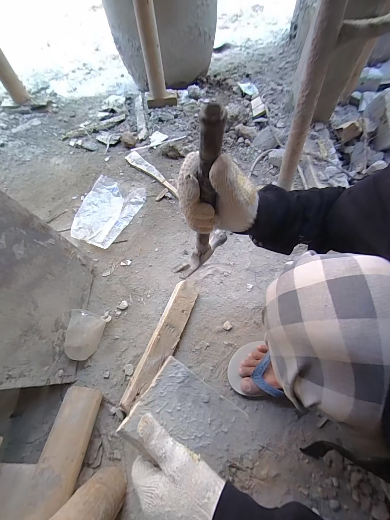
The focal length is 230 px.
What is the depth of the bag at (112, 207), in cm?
72.8
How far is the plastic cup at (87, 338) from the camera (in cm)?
51.2
